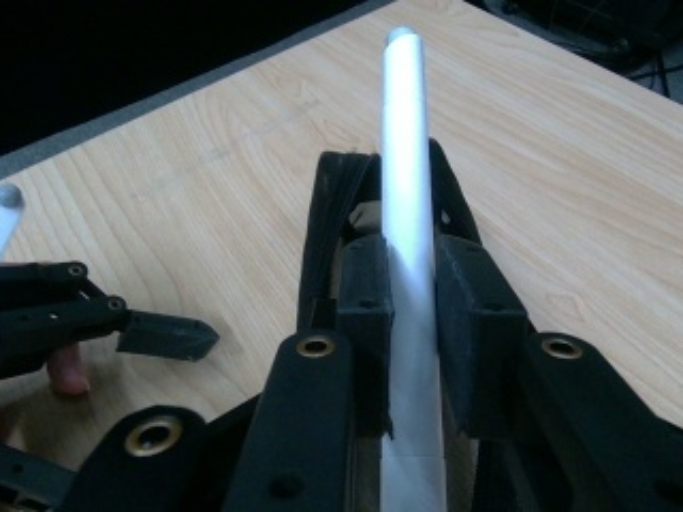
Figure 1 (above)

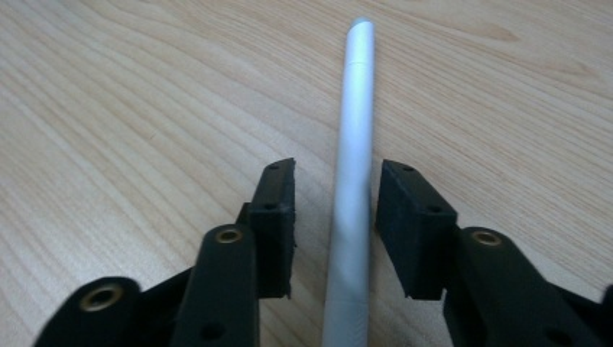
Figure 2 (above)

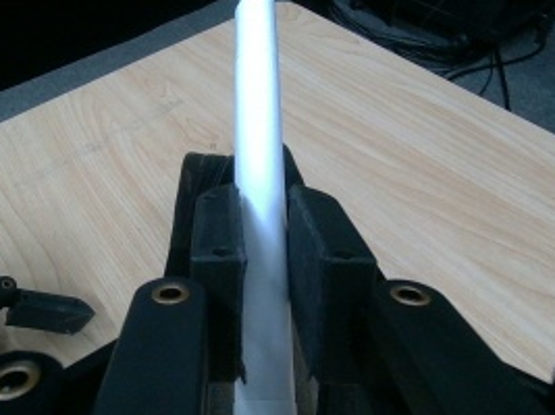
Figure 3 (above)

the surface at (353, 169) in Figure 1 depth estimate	20.7 cm
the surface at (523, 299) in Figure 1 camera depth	23.4 cm
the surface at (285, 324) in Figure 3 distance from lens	9.7 cm
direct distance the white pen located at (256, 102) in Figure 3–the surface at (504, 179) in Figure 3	25.8 cm
